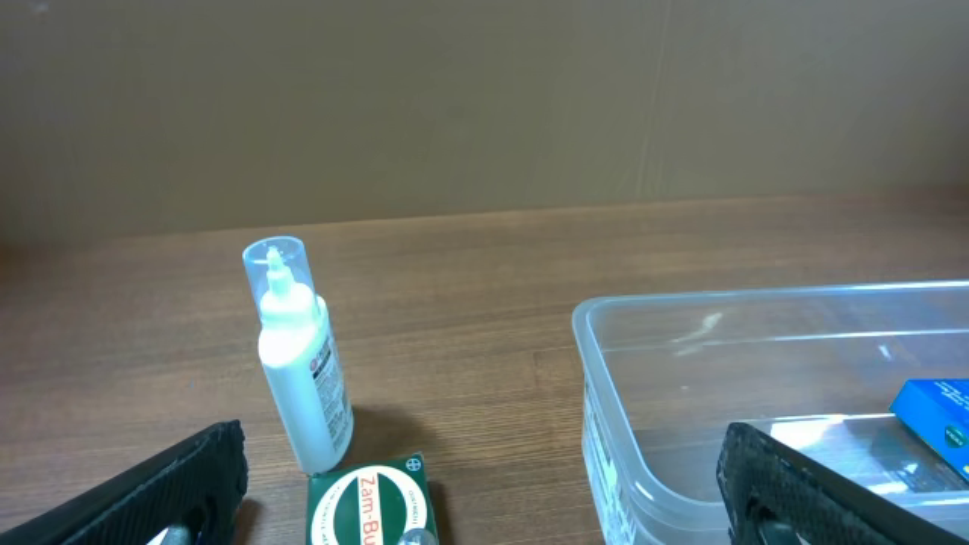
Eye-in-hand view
Operator: If the container @ (x=789, y=361) must end up exactly halfway across the photo, which way does it travel, left or right?
Robot: left
Operator: Of the two sideways gaps around the container @ (x=789, y=361), is the gap to the left border the larger one?
Robot: yes
